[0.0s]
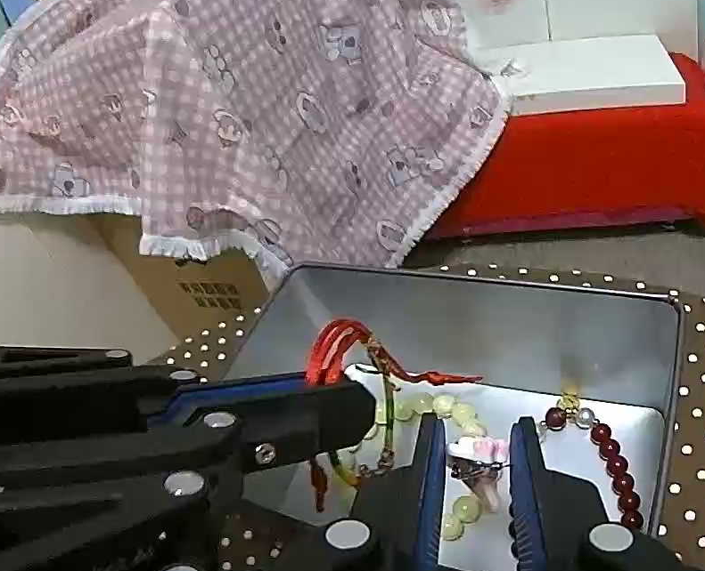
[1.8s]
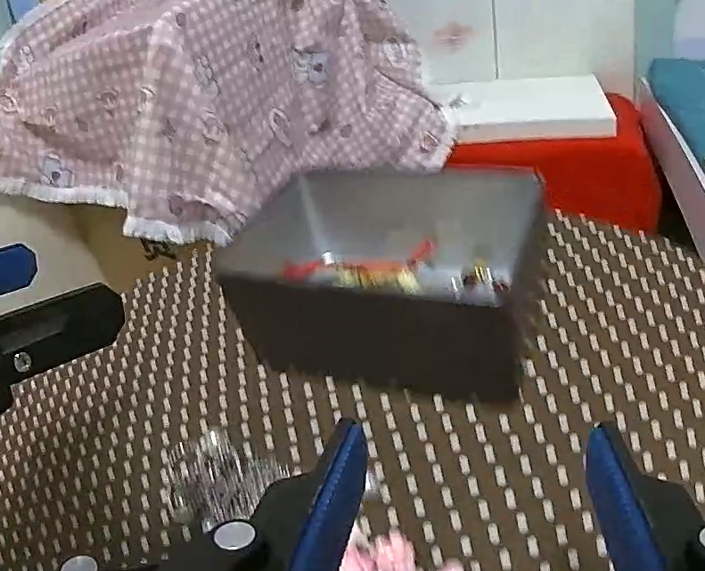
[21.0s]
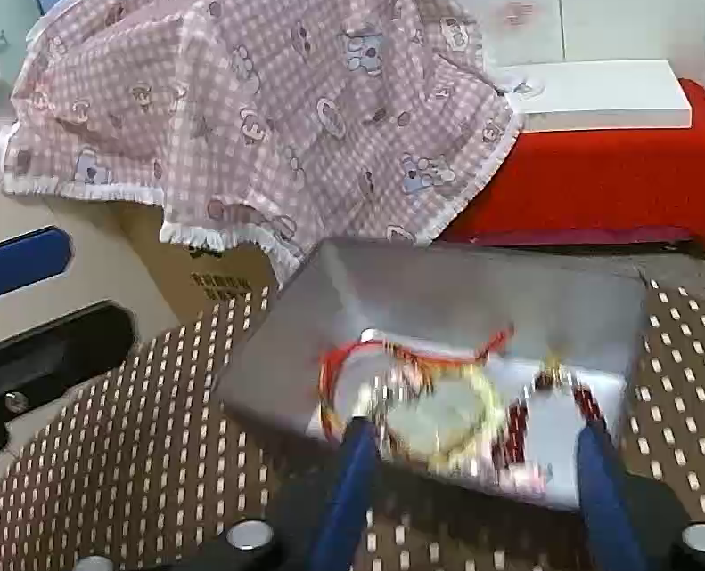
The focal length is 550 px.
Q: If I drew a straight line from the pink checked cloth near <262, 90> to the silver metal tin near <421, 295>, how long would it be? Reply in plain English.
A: The distance separating the pink checked cloth near <262, 90> and the silver metal tin near <421, 295> is roughly 61.9 centimeters.
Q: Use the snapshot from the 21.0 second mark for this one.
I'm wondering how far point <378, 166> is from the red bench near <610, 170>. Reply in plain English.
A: The distance of the red bench near <610, 170> from point <378, 166> is about 48.1 centimeters.
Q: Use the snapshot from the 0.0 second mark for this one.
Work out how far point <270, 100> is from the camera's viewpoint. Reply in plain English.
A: Point <270, 100> lies at roughly 79.2 centimeters from the camera.
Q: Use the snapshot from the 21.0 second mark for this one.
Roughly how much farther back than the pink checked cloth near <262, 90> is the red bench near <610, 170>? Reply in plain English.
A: Behind the pink checked cloth near <262, 90>, at a greater camera distance, sits the red bench near <610, 170>, by 27.5 centimeters.
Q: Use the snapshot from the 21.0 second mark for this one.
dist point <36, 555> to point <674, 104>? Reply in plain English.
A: Going straight from point <36, 555> to point <674, 104> covers 121.7 centimeters.
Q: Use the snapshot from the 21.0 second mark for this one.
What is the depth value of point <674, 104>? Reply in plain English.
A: The z-distance from the camera to point <674, 104> is 95.3 centimeters.
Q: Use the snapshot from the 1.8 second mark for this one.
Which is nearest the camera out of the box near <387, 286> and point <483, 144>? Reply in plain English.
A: Of the box near <387, 286> and point <483, 144>, the one in front from the camera's view is the box near <387, 286>.
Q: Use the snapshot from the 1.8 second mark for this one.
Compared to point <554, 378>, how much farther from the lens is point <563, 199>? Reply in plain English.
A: The extra depth of point <563, 199> over point <554, 378> is 95.3 centimeters.
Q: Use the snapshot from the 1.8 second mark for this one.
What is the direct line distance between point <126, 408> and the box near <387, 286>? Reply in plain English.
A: The real-world distance between point <126, 408> and the box near <387, 286> is approximately 18.3 centimeters.
